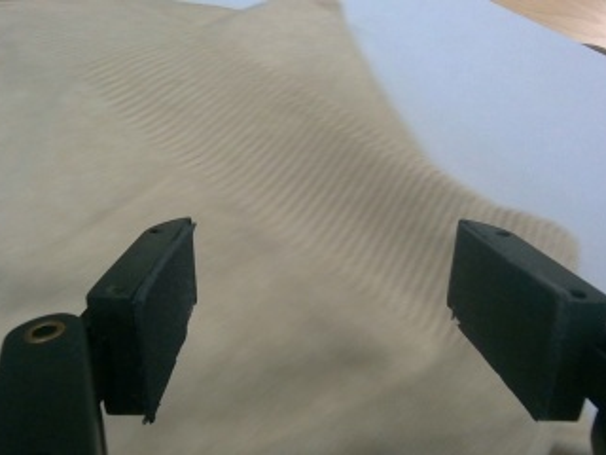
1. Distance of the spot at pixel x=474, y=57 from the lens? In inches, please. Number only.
10.9
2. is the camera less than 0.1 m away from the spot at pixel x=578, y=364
Yes
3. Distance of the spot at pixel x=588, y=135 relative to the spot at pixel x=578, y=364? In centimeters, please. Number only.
22.6
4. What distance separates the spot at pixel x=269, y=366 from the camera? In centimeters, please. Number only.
17.2
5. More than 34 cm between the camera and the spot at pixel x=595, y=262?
No
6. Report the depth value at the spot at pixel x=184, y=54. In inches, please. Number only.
9.9
